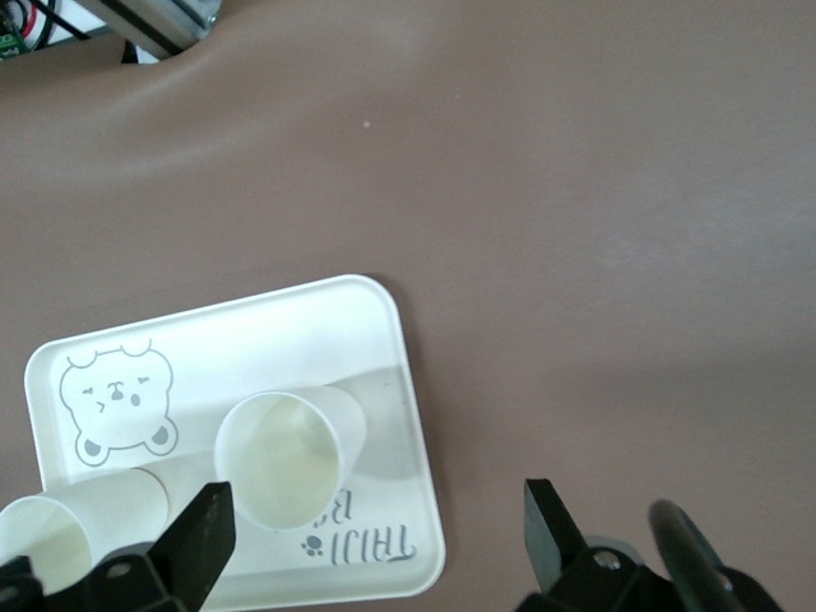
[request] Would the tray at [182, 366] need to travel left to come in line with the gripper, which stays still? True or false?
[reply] False
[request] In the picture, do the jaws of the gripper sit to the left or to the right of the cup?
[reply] Right
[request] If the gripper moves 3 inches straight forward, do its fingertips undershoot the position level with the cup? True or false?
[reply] True
